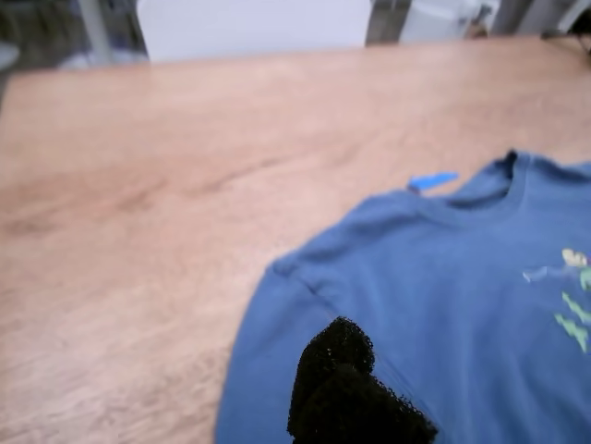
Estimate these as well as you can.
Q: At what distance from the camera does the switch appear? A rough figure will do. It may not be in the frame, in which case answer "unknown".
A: unknown
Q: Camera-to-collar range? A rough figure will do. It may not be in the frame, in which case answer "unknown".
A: 34 centimetres
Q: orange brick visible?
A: nope
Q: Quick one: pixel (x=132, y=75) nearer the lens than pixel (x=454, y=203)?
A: nope
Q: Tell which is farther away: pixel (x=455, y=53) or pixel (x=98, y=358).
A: pixel (x=455, y=53)
